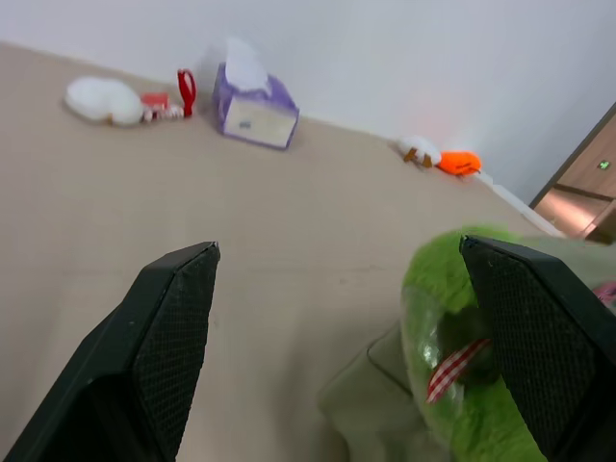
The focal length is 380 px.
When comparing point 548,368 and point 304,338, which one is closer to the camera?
point 548,368

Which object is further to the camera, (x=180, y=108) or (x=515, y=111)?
(x=515, y=111)

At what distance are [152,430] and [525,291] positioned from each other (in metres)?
0.074

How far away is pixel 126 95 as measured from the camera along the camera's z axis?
0.389 meters

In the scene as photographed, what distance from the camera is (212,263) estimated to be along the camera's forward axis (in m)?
0.099

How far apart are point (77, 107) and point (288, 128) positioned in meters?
0.243

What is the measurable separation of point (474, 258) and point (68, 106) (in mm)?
428

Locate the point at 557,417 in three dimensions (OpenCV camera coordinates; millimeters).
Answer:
(43, 33, 65)

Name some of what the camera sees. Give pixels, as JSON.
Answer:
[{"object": "keychain", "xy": [461, 327]}]

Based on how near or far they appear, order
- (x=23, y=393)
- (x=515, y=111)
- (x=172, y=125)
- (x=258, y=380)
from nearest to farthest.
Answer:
1. (x=23, y=393)
2. (x=258, y=380)
3. (x=172, y=125)
4. (x=515, y=111)

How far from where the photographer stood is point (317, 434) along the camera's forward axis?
0.669ft

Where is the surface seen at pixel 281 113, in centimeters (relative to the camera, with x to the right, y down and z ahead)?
(-4.0, -15.2, 48.8)

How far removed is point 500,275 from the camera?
0.086m

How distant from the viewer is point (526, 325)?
7.4 cm

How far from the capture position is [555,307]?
6.6 cm

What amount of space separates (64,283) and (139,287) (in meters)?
0.182

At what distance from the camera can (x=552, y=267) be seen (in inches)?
2.95

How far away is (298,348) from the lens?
0.813 feet
